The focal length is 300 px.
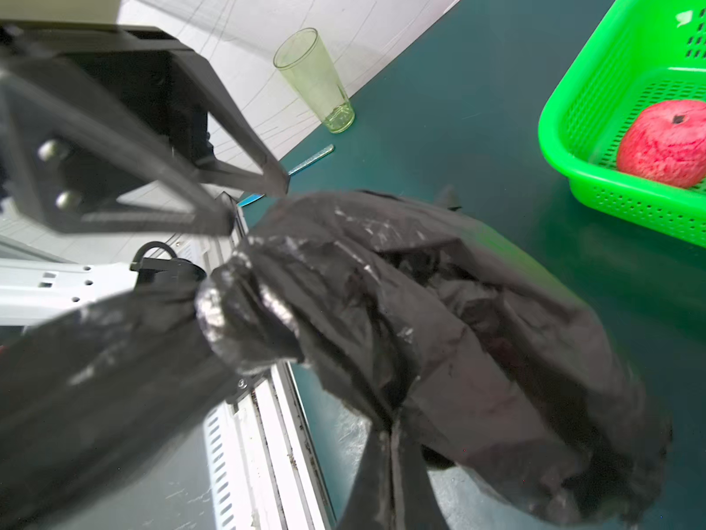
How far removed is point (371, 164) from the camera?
1.636ft

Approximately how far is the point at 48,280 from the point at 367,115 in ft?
1.613

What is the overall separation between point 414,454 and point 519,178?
0.380 meters

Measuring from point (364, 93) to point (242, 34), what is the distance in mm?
226

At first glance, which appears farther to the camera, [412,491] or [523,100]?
[523,100]

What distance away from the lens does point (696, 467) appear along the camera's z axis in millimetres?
201

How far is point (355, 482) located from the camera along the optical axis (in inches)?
2.77

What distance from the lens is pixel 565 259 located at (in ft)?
0.982

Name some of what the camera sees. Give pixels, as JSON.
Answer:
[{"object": "knot", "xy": [233, 302]}]

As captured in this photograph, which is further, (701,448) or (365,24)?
(365,24)

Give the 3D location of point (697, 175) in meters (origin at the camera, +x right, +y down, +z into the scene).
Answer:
(0.313, -0.075, 0.237)

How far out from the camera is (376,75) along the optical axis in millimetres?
604

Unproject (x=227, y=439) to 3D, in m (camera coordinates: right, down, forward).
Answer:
(-0.159, 0.211, 0.405)

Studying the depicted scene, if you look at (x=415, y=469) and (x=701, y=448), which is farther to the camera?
(x=701, y=448)

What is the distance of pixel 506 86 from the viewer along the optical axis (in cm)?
43.6

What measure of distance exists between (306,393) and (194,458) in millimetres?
176

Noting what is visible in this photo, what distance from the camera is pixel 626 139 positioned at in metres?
0.270

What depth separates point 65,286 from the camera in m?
0.321
